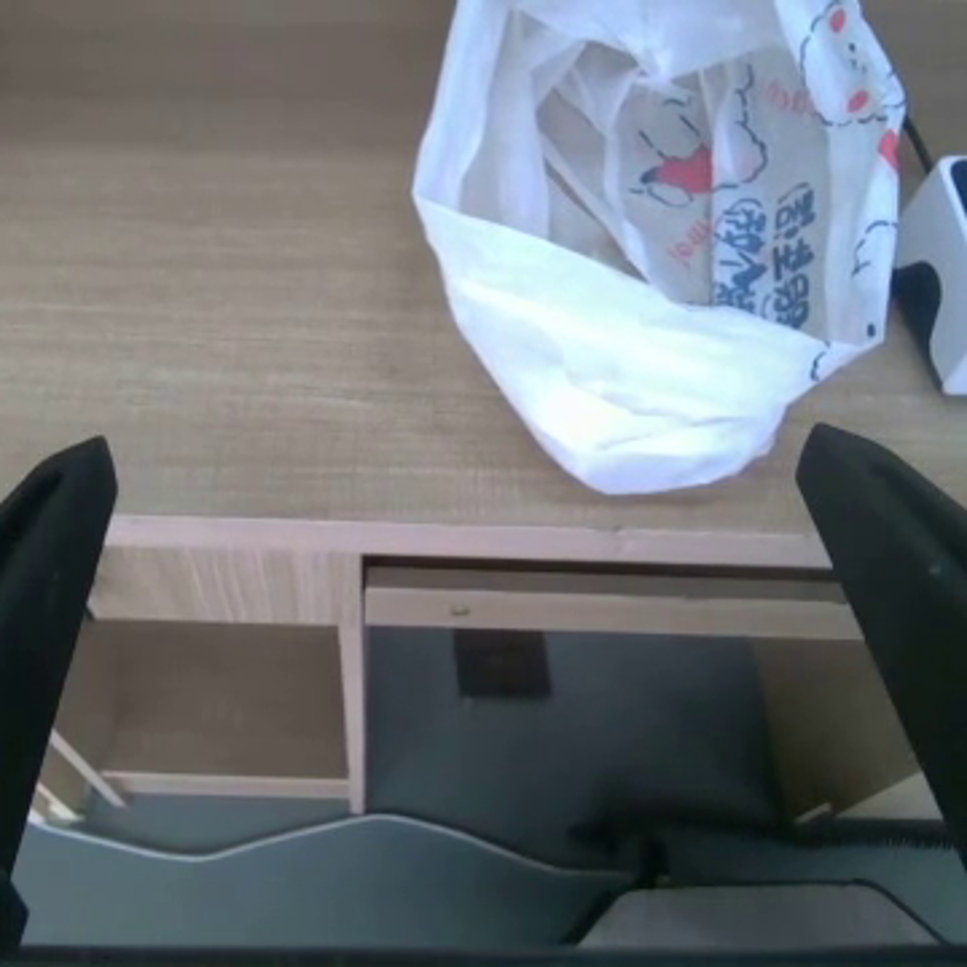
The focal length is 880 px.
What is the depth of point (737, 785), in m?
1.038
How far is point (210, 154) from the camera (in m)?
0.541
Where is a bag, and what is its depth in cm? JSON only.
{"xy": [667, 243], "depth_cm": 49.8}
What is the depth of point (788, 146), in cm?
49.2
